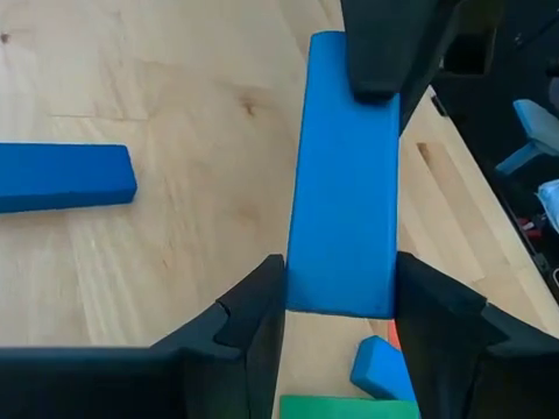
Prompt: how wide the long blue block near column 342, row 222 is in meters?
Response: Somewhere near 0.028 meters.

